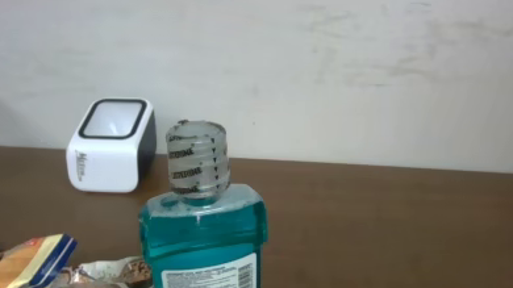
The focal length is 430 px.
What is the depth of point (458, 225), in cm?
47.2
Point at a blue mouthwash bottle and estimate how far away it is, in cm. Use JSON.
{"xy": [203, 220], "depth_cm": 23.8}
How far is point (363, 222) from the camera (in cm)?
47.7
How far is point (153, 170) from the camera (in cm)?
59.2
